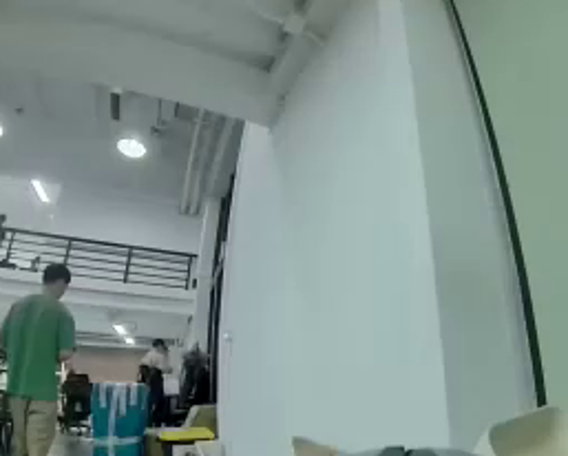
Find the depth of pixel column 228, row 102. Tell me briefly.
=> Approximately 208.4 cm.
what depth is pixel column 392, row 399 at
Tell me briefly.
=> About 54.0 cm.
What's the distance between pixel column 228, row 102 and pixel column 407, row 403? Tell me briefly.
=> roughly 198.0 cm
